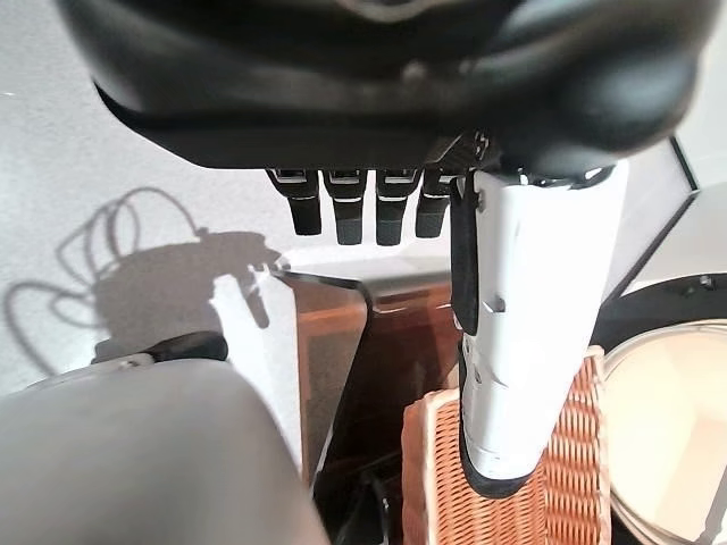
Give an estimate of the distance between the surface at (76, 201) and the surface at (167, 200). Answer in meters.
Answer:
0.113 meters
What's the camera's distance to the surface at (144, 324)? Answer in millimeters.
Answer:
544 millimeters
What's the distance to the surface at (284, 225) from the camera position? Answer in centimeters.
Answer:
65.8 centimeters
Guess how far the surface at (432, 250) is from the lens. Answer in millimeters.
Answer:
800 millimeters
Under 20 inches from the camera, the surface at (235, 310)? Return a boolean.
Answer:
False
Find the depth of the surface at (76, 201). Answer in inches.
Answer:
20.5 inches
